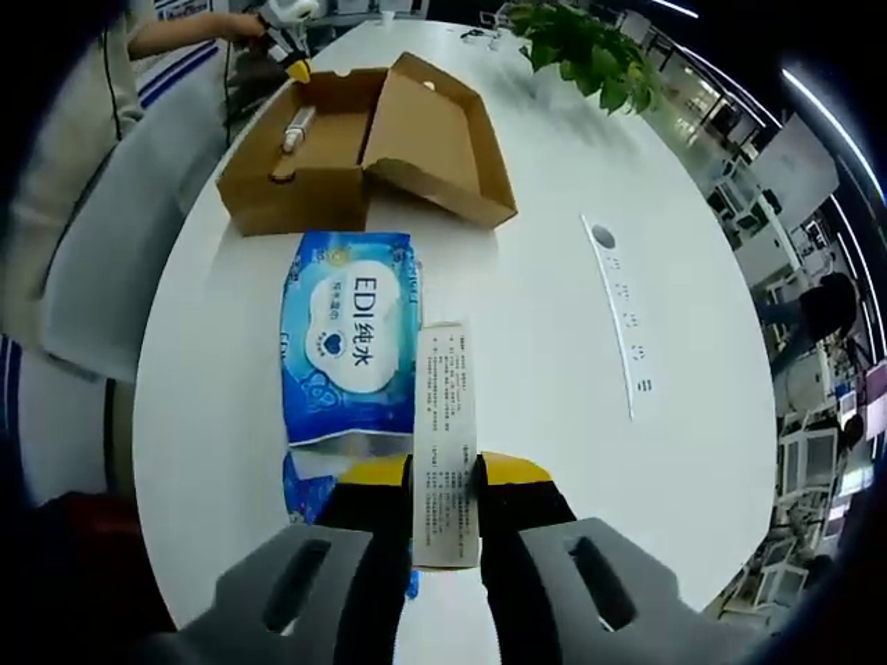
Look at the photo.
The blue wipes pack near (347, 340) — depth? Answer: Depth: 21.6 cm.
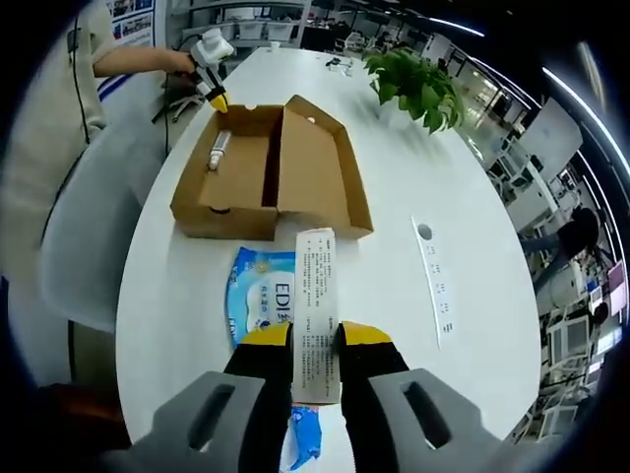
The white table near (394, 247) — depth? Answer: Depth: 37.7 cm.
